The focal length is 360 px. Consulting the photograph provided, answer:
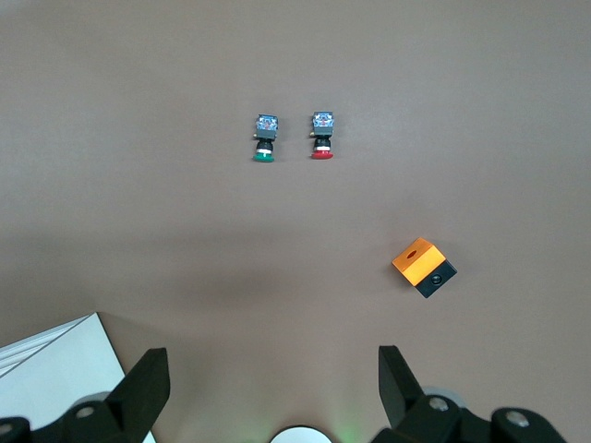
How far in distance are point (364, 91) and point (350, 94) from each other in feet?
0.083

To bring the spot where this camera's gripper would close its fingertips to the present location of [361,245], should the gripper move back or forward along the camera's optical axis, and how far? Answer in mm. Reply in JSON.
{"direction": "forward", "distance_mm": 517}

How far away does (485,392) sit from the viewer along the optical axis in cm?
72.3

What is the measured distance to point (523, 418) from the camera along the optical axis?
0.094 metres

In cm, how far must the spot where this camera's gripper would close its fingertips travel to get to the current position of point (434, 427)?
8.4

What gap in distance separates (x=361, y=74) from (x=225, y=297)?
0.489m

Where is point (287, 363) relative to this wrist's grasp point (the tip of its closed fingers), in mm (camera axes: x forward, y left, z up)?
(556, 9, -224)

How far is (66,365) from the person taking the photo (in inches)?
22.80

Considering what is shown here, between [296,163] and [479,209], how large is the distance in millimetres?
353

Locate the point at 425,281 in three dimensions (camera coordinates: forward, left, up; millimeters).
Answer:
(610, -218, -101)

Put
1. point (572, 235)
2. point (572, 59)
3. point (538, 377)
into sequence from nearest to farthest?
point (572, 59) → point (572, 235) → point (538, 377)

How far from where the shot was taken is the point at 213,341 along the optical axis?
28.15 inches

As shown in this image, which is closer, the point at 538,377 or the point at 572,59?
the point at 572,59

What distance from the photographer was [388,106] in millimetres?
643

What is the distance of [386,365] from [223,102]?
0.602 metres

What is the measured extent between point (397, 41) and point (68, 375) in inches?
31.18

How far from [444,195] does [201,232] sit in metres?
0.462

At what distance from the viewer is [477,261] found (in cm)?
68.2

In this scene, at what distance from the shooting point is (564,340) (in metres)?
0.703

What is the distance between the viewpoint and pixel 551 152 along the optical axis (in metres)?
0.649

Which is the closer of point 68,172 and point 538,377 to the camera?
point 68,172

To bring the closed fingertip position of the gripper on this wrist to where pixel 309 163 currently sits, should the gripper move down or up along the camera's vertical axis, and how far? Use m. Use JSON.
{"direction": "up", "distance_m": 0.169}

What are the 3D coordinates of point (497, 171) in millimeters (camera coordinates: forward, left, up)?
(656, -369, 96)

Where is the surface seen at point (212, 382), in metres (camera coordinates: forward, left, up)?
(0.728, 0.174, -0.327)

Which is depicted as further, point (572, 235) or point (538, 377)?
point (538, 377)

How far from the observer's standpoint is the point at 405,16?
61.9 centimetres

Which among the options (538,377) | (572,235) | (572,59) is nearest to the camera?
(572,59)
